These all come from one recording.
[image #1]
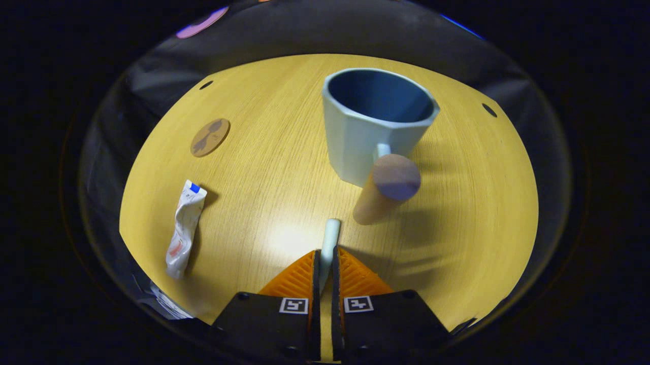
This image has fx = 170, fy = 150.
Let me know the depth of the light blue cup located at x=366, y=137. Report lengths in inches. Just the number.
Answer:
3.5
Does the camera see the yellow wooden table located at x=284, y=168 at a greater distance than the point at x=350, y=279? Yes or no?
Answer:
yes
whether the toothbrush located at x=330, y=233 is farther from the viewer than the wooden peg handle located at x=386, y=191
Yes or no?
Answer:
yes
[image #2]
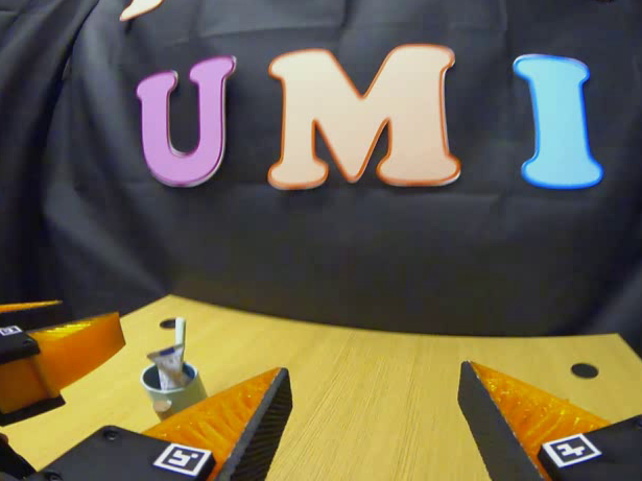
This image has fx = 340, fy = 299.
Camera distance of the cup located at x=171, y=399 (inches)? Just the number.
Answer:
13.7
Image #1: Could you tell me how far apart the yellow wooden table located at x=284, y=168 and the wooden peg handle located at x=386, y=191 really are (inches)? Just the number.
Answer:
5.6
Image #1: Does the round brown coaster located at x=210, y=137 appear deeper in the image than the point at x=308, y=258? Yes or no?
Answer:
yes
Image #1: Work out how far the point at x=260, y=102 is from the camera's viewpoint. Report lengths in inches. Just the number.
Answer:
9.2
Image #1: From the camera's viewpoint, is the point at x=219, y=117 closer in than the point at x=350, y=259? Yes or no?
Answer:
no
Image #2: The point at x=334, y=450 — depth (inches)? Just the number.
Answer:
14.5
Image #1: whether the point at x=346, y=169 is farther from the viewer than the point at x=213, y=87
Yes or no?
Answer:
no
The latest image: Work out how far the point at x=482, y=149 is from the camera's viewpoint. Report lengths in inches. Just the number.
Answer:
21.6
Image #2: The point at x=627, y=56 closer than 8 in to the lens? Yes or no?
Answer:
no
